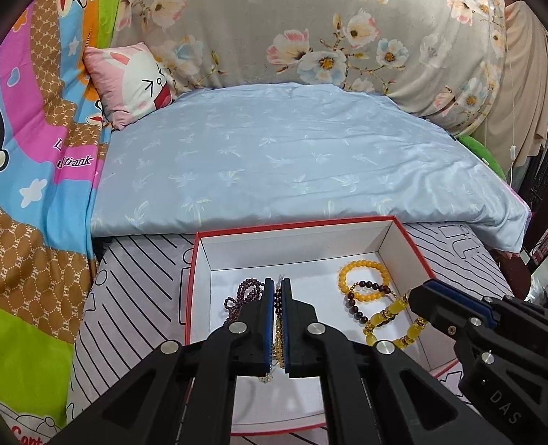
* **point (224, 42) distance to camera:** 663 millimetres.
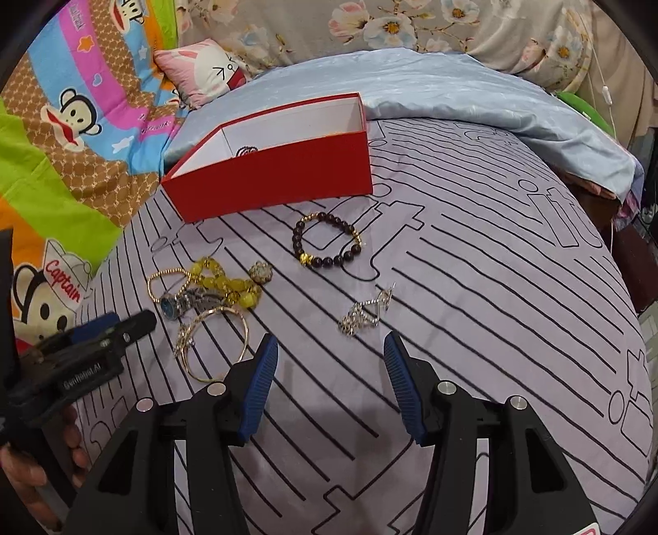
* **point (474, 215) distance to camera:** 195 millimetres.
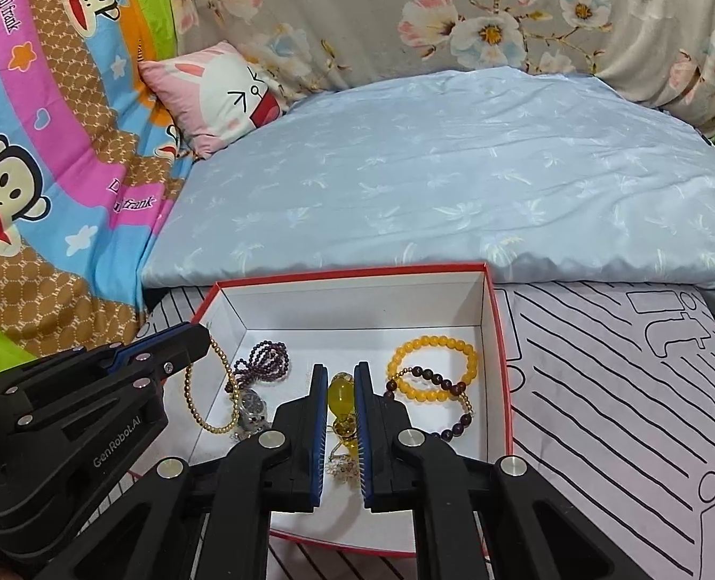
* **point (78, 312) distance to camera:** 342 millimetres.
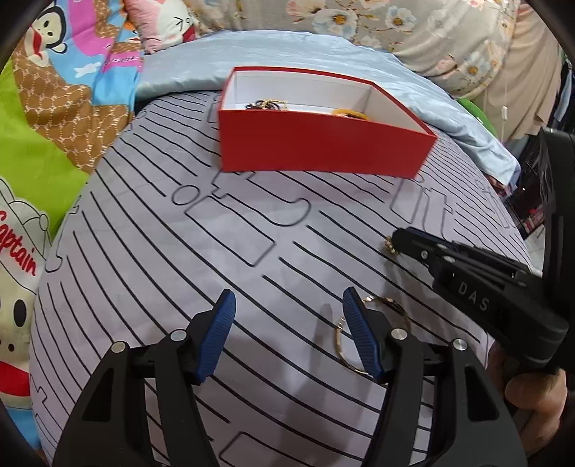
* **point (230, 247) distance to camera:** 157 millimetres.
